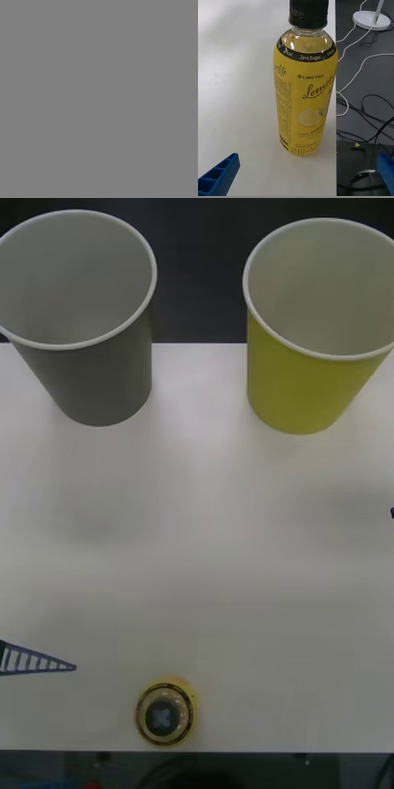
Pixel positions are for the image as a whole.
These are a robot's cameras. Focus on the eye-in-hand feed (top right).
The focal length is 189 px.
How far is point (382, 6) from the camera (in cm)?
262.8
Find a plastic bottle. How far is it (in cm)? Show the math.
Pixel: (305, 88)
Edges: (274, 72), (335, 72)
Apparent size = 335 - 274 = 61 px
Physical size ≈ 5.9 cm
Depth = focal length × physical size / apparent size = 189 × 5.9 / 61 = 18.3 cm
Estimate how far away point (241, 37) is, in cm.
48.7
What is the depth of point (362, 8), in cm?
259.9
